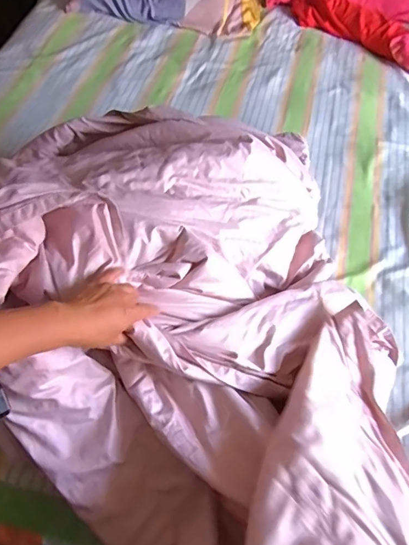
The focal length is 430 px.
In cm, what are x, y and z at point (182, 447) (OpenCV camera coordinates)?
(-2.9, 23.3, 56.7)

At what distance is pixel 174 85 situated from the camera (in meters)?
1.322

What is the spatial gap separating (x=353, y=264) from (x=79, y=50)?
1.105 m

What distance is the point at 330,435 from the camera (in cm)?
55.8

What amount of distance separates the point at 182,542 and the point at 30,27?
5.426 ft

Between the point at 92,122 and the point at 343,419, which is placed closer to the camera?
the point at 343,419

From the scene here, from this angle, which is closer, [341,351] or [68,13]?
[341,351]

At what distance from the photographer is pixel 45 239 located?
23.66 inches

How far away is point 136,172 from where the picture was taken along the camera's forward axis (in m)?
0.728

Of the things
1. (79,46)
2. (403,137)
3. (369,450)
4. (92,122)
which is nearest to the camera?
(369,450)

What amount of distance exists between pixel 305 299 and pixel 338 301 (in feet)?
0.268

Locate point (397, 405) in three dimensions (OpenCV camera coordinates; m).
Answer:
(0.355, 0.246, 0.797)

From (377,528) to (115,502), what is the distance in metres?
0.342

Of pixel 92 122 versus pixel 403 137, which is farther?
pixel 403 137

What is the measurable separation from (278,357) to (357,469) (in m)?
0.184

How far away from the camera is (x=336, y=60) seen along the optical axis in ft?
4.569

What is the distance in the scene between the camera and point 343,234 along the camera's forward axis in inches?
40.16

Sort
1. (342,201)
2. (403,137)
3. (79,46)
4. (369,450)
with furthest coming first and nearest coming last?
(79,46), (403,137), (342,201), (369,450)

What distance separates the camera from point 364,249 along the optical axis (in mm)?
988

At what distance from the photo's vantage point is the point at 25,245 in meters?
0.566

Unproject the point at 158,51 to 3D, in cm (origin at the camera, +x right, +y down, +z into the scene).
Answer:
(-15.4, -73.6, 143.2)

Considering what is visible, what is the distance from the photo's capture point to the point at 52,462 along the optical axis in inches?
22.74

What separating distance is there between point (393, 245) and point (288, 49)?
818 millimetres
